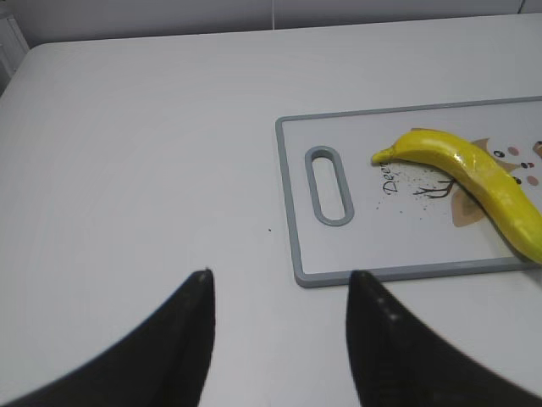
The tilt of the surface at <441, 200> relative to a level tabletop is 0°.
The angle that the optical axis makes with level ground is 51°.
